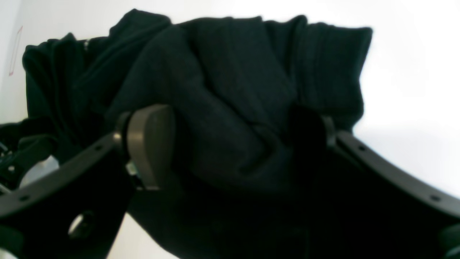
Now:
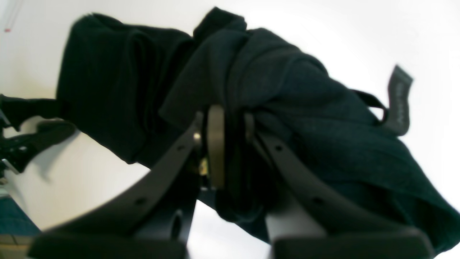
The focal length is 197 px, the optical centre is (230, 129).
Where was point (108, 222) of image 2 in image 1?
on the gripper
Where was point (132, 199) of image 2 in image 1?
on the gripper
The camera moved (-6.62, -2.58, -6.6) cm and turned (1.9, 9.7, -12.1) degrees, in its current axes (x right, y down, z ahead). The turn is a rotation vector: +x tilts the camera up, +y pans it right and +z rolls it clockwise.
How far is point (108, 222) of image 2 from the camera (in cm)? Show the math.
Same point in image 1: it moves with the camera, so can't triangulate
Depth ~ 4.8 cm
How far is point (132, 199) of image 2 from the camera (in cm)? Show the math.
Same point in image 1: it moves with the camera, so can't triangulate
Depth ~ 5.7 cm
